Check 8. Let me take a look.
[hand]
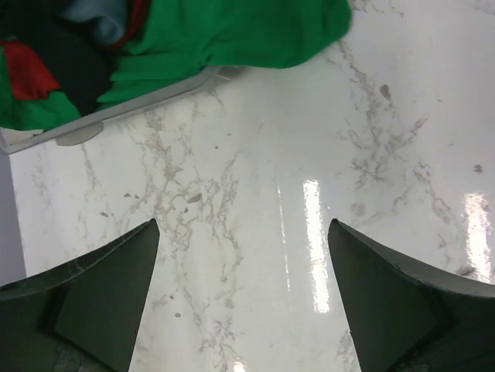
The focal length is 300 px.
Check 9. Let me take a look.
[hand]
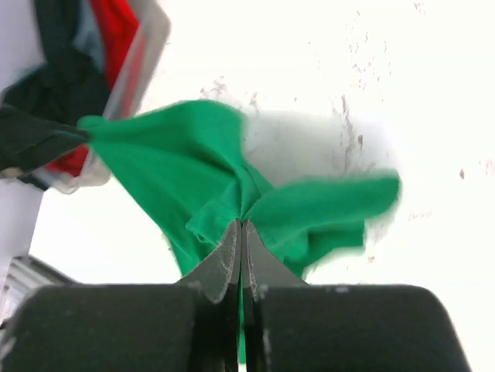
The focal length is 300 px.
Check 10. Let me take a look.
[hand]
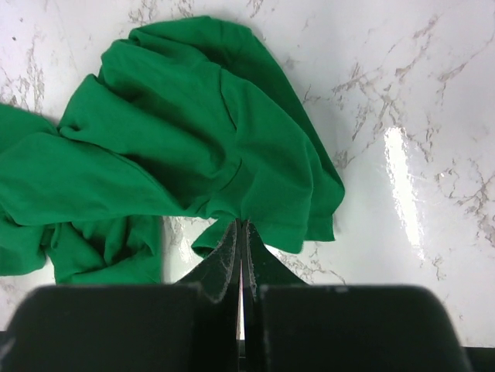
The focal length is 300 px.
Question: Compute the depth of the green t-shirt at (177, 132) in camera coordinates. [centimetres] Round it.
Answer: 24 cm

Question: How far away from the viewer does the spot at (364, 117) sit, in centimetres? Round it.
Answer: 22 cm

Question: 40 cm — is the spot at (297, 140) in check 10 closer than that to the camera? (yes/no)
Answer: yes

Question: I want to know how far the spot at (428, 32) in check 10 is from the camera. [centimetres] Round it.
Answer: 19 cm

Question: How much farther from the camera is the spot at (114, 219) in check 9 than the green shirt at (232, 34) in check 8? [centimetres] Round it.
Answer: 40 cm

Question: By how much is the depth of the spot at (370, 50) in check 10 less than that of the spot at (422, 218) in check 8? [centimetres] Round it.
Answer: 5 cm

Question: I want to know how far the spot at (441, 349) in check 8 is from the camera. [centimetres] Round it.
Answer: 7 cm

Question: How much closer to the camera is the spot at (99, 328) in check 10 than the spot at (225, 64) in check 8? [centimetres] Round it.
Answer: 20 cm

